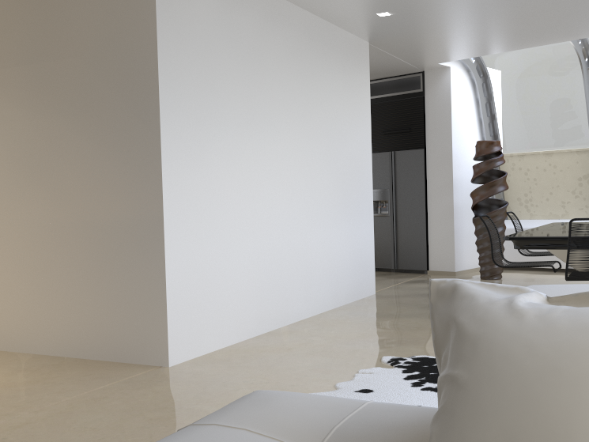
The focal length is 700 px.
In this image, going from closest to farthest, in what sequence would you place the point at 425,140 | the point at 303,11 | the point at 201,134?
the point at 201,134 → the point at 303,11 → the point at 425,140

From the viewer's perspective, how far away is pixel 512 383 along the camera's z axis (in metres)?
1.09

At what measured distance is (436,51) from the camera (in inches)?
339

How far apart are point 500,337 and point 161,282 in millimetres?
3803

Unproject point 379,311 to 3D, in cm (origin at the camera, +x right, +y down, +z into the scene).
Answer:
(84, 88, 685)

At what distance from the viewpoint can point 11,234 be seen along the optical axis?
5.42 meters

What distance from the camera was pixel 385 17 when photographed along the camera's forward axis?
695cm

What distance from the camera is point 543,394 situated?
3.44 ft

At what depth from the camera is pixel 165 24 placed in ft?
15.7

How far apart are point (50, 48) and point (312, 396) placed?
3956 mm

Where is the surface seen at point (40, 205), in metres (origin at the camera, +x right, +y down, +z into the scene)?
(-1.88, -0.12, 5.26)

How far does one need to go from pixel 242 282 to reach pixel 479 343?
14.6ft

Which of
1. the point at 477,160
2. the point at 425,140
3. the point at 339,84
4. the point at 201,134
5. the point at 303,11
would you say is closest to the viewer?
the point at 201,134

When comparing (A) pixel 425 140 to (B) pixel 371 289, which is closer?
(B) pixel 371 289

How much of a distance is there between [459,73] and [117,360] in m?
6.79

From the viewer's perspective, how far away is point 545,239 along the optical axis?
5488 mm

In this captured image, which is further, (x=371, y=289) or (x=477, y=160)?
(x=477, y=160)

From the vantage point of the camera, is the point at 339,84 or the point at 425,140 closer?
the point at 339,84

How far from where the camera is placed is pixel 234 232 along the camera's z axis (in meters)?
5.49

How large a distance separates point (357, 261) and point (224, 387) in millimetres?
3697

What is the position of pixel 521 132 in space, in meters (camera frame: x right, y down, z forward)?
(3.33, -1.30, 10.21)

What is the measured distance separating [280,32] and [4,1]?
2227mm

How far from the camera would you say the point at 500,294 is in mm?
1317
